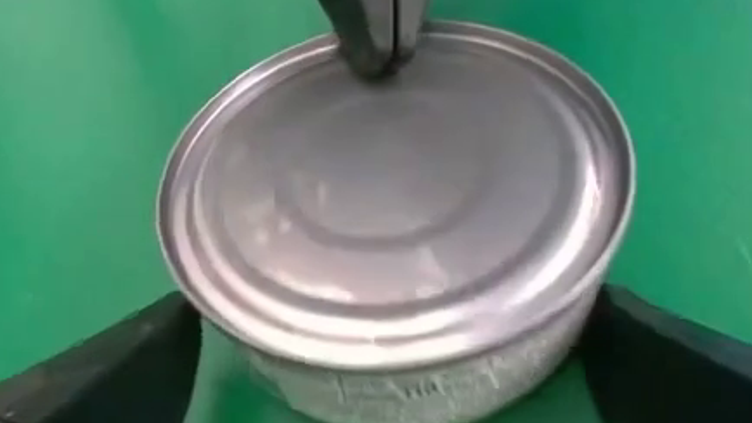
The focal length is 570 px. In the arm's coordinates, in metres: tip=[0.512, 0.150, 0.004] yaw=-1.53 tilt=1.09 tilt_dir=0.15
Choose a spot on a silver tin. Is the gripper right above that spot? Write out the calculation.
Silver tin: pixel (395, 208)
Where the gripper would land: (394, 313)
Gap right in the image ≈ 0.003 m
Gap up in the image ≈ 0.006 m
Image right, in the arm's axes = (cos(yaw), sin(yaw)) = (cos(-1.53), sin(-1.53)) = (0.041, -0.999)
Image up, in the arm's axes = (-sin(yaw), cos(yaw)) = (0.999, 0.041)
Move = gap right * image right + gap up * image up = 0.003 * (0.041, -0.999) + 0.006 * (0.999, 0.041) = (0.006, -0.003) m
Goal = tip + move = (0.512, 0.150) + (0.006, -0.003) = (0.518, 0.147) m
Length of the move = sqrt(0.006^2 + (-0.003)^2) = 0.007 m
Lined up (within 0.02 m)? 0.007 < 0.02, so yes
